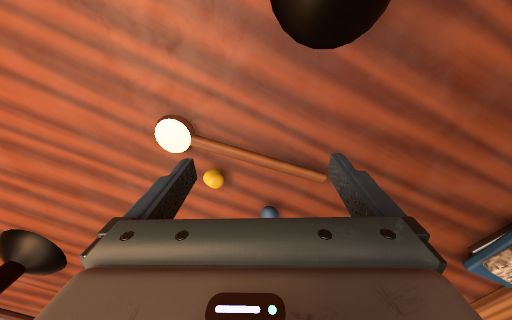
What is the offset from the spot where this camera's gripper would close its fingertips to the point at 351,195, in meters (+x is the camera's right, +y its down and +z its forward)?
(0.053, 0.016, -0.046)

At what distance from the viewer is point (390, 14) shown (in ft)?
0.718

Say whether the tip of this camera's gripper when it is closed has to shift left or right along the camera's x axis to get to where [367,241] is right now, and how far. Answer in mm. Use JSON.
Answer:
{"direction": "right", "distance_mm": 32}

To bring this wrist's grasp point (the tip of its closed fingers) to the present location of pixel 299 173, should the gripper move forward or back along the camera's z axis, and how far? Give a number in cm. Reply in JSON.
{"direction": "forward", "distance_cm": 13.5}

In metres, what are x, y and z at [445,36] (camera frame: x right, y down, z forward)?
(0.218, -0.142, 0.226)

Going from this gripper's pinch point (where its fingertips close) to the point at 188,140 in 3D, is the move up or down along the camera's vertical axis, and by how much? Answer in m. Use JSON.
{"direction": "up", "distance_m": 0.034}

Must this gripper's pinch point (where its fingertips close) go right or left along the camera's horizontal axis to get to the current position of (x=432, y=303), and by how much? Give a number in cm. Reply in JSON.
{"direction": "right", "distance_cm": 3.8}

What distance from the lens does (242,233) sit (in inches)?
2.74

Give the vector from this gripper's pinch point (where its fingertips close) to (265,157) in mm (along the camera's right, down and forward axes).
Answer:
(10, -9, 129)

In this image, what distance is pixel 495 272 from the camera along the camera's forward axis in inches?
12.81

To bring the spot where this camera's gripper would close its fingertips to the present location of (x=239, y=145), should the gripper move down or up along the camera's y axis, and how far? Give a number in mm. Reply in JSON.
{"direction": "up", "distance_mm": 27}

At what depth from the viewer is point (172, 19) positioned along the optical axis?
22.9 cm

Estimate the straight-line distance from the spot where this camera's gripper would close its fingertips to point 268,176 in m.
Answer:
0.159

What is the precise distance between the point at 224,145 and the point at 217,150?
0.042 feet

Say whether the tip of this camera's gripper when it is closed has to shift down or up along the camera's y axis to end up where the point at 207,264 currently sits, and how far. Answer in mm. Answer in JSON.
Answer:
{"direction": "down", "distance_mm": 27}

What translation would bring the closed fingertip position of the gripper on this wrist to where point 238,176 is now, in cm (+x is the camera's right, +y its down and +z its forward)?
(-3.3, 2.2, 15.9)

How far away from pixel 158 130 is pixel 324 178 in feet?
0.835

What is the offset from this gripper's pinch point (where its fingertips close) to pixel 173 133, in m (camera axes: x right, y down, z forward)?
(-0.121, -0.043, 0.115)

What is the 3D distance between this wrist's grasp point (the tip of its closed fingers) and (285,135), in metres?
0.136
